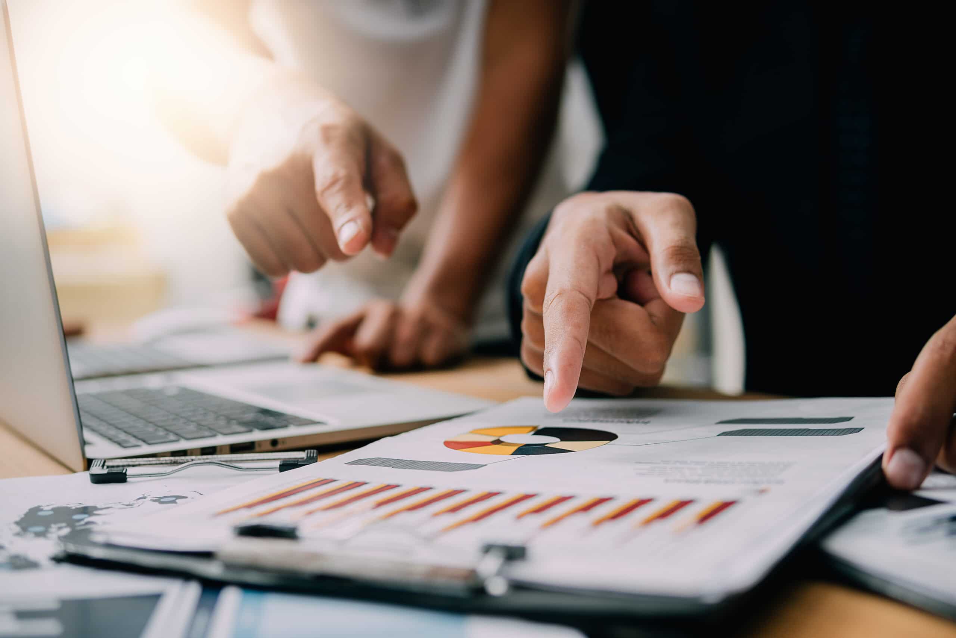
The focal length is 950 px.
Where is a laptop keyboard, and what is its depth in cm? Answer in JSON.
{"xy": [174, 415], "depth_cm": 49.7}
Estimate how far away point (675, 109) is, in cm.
69.2
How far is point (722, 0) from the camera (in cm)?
67.3
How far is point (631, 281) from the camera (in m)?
0.478
